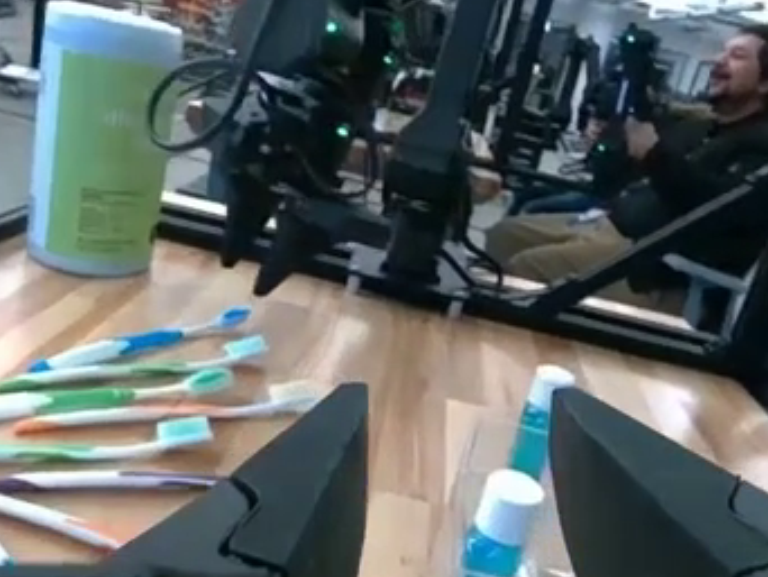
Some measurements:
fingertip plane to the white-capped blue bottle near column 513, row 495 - 18.9 cm
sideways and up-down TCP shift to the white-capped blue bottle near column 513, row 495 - right: 4.5 cm; down: 14.2 cm
